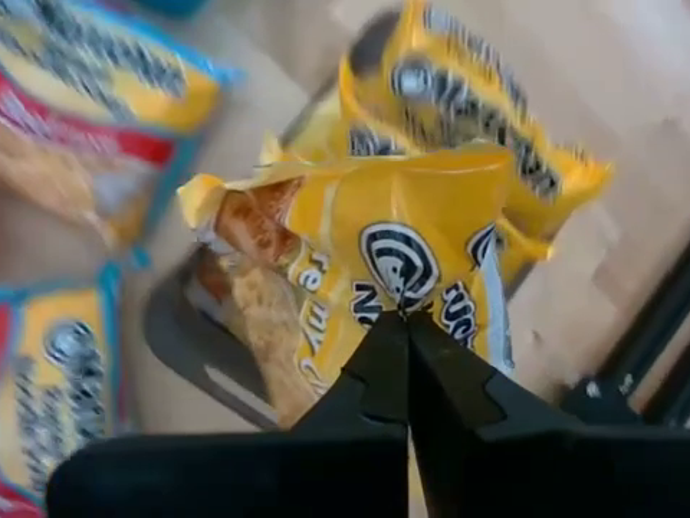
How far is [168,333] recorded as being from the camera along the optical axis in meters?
0.279

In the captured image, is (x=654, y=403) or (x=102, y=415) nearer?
(x=102, y=415)

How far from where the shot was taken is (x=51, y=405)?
0.229 meters

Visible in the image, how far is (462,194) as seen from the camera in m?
0.102

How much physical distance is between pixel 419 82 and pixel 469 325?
0.462ft

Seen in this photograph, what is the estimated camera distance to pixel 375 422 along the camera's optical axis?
0.060m

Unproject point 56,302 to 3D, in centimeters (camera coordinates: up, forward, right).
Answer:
(-2.2, 23.7, -14.2)

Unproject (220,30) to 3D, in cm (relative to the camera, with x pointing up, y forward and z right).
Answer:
(13.5, 28.0, -7.3)

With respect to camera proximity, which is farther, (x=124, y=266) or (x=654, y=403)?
(x=654, y=403)

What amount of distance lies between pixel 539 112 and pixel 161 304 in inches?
11.19

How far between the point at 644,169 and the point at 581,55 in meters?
0.101

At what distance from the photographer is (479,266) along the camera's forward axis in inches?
4.23

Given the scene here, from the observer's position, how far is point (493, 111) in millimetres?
212

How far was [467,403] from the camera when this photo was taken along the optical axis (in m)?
0.065

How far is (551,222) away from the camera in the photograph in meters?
0.222

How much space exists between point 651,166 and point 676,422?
7.83 inches

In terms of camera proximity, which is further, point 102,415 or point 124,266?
point 124,266

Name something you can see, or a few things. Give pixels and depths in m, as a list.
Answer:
- grey bin (183,338): 0.279 m
- yellow packet (385,245): 0.102 m
